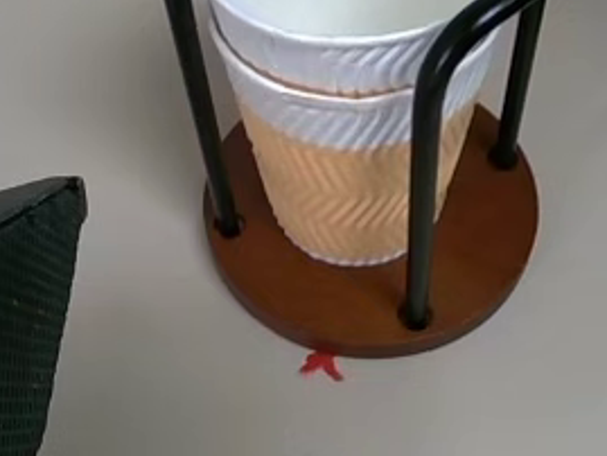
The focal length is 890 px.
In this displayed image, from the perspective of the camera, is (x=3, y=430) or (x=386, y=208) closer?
(x=3, y=430)

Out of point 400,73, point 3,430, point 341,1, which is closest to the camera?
point 3,430

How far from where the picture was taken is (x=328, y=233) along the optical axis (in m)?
0.257

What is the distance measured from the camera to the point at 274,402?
25.8 cm

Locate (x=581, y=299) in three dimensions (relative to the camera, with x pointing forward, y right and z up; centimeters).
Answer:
(27.1, 8.3, -2.1)

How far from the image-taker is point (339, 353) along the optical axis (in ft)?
0.859

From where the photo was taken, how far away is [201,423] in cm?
25.6

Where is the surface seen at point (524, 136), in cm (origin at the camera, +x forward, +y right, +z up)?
(30.2, 7.5, 3.1)

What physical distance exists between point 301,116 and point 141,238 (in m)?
0.097

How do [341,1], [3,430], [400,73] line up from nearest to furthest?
[3,430], [400,73], [341,1]

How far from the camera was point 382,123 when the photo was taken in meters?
0.208

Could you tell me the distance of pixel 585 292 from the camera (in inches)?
10.70

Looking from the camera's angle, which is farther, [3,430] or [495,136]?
[495,136]

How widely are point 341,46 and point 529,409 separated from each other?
0.408 feet

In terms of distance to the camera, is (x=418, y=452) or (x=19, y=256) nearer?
(x=19, y=256)

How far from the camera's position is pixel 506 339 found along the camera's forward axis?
0.265 m

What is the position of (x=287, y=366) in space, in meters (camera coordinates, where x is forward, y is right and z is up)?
(0.263, -0.005, -0.040)

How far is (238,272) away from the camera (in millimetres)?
271

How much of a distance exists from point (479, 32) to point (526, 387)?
12.2cm

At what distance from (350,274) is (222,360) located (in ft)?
0.149

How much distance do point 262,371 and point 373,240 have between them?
50 millimetres

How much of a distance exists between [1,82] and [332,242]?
145 millimetres

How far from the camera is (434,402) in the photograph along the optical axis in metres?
0.256
